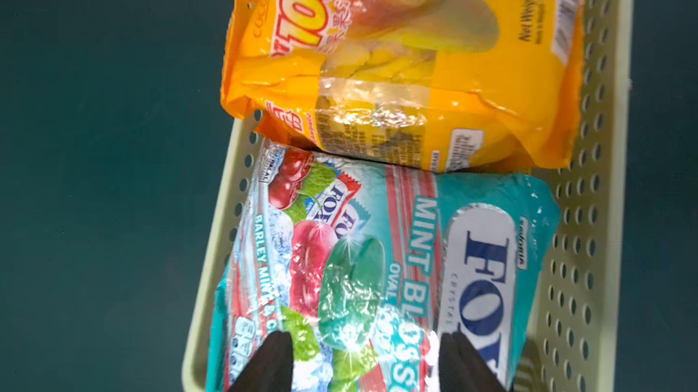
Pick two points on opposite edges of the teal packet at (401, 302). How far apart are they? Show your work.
Physical size ~ 14.6 cm
Edges: (231, 254), (525, 337)
Apparent size = sqrt((525 - 231)**2 + (337 - 254)**2) = 305 px
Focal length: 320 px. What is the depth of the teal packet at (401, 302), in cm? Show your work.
Distance from the camera = focal length * physical size / apparent size = 320 * 14.6 / 305 = 15.3 cm
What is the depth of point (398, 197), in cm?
15.3
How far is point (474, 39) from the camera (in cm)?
13.9
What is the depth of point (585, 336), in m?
0.158
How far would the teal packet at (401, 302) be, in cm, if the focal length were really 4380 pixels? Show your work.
Distance from the camera = focal length * physical size / apparent size = 4380 * 14.6 / 305 = 209.7 cm
